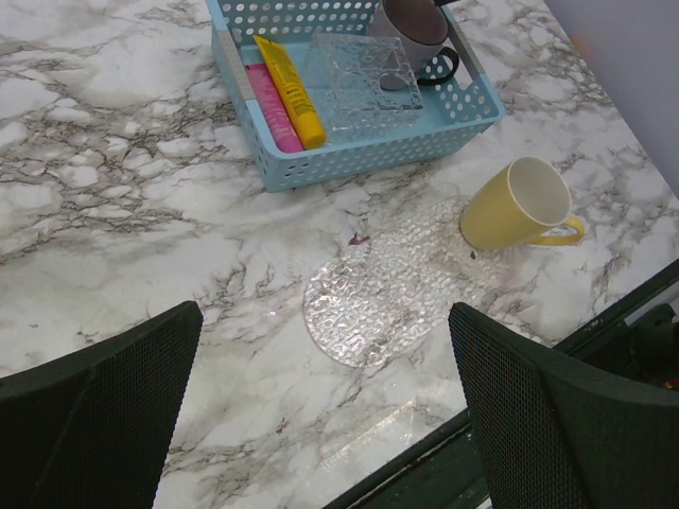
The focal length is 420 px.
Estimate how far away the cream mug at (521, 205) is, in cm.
44.5
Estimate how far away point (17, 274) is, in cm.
33.7
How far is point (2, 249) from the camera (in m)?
0.34
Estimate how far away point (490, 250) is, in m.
0.51
